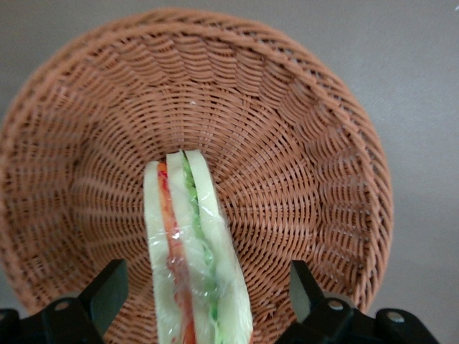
Where does the sandwich @ x=193, y=251 sit laterally compared with the fingertips?
Should be 0.011 m to the left.
Tell me how much farther the gripper must advance to line up with the sandwich @ x=193, y=251.
The sandwich @ x=193, y=251: 0.007 m.
As viewed from the wrist camera, by how much is the sandwich @ x=193, y=251 above or below the gripper's line?
A correction of 0.005 m up.
